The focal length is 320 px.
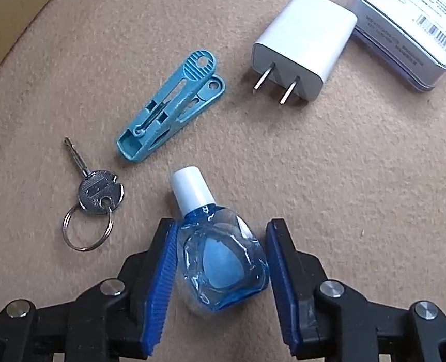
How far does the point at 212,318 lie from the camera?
0.409ft

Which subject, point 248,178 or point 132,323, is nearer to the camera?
point 132,323

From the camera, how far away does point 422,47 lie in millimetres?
125

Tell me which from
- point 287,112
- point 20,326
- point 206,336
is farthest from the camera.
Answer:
point 287,112

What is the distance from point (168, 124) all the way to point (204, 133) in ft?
0.06

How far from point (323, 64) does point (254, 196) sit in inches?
2.51

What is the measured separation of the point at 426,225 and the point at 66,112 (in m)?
0.19

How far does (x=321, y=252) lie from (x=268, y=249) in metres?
0.03

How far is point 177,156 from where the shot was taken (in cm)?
13.9

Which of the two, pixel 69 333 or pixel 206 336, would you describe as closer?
pixel 69 333

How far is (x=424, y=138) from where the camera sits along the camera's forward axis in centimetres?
14.0

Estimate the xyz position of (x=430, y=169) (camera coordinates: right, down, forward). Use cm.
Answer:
(10.4, -0.3, 13.6)

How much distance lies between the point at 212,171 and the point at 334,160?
55 mm

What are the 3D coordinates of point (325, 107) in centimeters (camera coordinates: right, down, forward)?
(4.9, -3.4, 14.4)

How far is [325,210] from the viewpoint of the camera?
134mm

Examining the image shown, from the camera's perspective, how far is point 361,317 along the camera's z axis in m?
0.07

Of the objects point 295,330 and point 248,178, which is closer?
point 295,330

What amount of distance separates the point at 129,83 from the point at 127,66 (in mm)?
11

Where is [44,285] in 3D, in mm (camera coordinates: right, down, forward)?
(-82, 51, 127)

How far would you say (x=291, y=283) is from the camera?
0.08m

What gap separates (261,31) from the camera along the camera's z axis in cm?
15.3

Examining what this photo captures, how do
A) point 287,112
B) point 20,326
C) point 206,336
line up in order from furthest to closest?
point 287,112 > point 206,336 > point 20,326

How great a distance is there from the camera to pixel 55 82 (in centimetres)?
14.9
